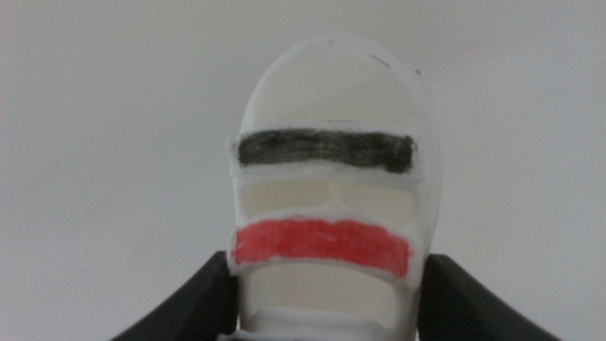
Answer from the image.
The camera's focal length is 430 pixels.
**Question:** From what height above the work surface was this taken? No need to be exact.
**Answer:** roughly 23 cm

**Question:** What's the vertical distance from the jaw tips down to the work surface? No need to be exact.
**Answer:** roughly 12 cm

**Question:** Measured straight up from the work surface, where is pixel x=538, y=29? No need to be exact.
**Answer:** roughly 0 cm

